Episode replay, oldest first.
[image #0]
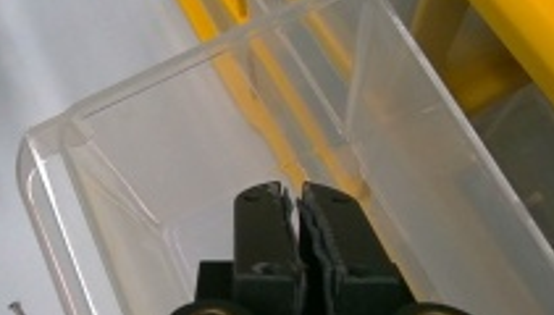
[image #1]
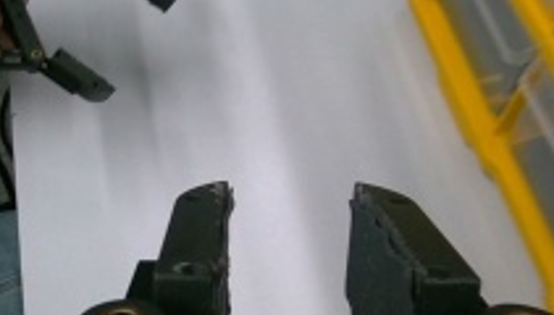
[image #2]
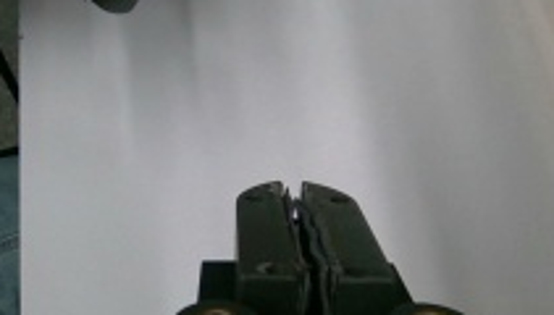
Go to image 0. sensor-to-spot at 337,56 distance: 14.0 centimetres.
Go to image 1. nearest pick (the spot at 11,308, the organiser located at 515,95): The organiser located at 515,95.
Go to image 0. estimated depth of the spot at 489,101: 20.0 centimetres.
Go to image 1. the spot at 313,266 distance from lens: 36.4 centimetres.
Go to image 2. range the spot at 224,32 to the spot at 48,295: 17.8 centimetres.
